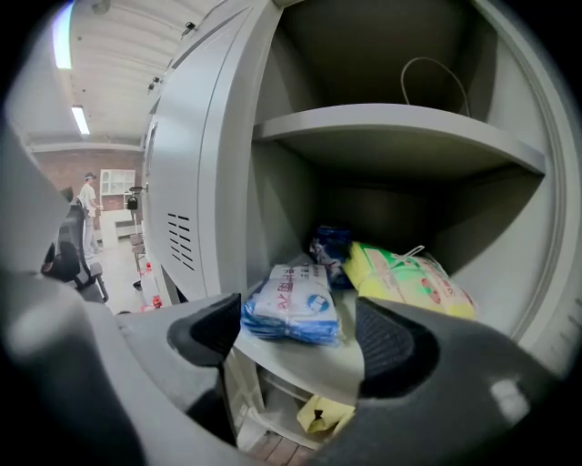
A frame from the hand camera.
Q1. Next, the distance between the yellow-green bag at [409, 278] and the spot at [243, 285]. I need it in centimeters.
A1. ~17.0 centimeters.

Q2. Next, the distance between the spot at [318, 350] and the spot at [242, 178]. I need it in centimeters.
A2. ~16.4 centimeters.

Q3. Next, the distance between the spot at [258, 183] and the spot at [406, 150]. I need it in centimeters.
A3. ~18.1 centimeters.

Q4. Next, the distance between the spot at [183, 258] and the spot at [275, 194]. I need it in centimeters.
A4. ~15.4 centimeters.

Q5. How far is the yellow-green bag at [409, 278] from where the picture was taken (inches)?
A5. ~4.4 inches.

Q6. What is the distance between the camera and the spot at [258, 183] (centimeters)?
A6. ~16.8 centimeters.

